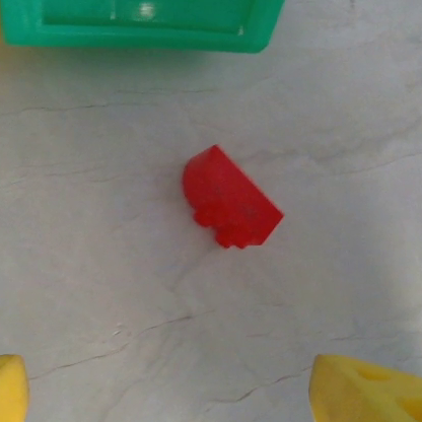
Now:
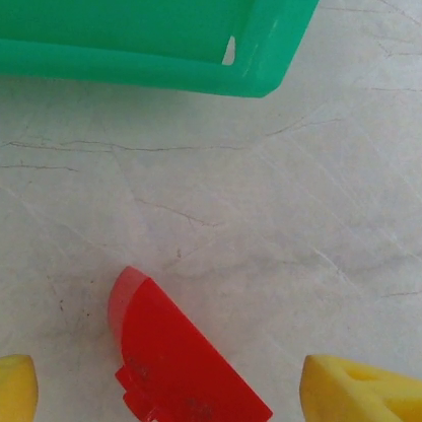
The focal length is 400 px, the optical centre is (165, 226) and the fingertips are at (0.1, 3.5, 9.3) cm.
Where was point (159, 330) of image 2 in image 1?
[222, 171]
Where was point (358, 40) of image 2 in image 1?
[306, 20]
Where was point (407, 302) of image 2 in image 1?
[353, 177]
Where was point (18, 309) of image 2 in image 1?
[134, 185]
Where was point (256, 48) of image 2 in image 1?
[255, 24]
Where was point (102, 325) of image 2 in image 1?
[180, 193]
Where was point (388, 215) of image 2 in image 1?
[334, 125]
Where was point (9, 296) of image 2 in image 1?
[129, 177]
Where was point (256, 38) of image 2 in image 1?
[255, 19]
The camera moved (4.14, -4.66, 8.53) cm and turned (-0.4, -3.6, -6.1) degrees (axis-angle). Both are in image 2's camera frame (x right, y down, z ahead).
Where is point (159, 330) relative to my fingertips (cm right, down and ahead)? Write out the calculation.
Match in image 1: (222, 171)
Lens distortion: small
Corrected for the turn = (222, 171) rotated by (0.4, 3.6, 6.1) degrees = (254, 175)
Parallax in y = 175 - 330 = -155 px
Pixels from centre = 175 - 226 = -51 px
Depth = (focal length × move down - pixels from centre × move ahead) / parallax = (400 × (-4.66) - (-51) × 8.53) / (-155) = (-1864 - (-435.03)) / (-155) = -1428.97 / (-155) = 9.2 cm
Right of the camera = (x - centre x) × depth / focal length = (159 - 165) × 9.2 / 400 = -0.1 cm
Down from the camera = (y - centre y) × depth / focal length = (330 - 226) × 9.2 / 400 = 2.4 cm
Offset = (right, down, depth) - fingertips = (-0.1, 2.4, 9.2) - (0.1, 3.5, 9.3) = (-0.2, -1.1, -0.1) cm
Would closing now pinch that exact spot? maybe
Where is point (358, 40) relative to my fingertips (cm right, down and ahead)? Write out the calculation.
Match in image 1: (306, 20)
Lens distortion: too large to triangulate
Estimated depth ≈ 14.3 cm
Right of the camera ≈ 7.0 cm
Down from the camera ≈ -6.8 cm
Offset = (right, down, depth) - fingertips = (7.0, -6.8, 14.3) - (0.1, 3.5, 9.3) = (6.9, -10.3, 5.0) cm
Would closing now pinch that exact spot? no
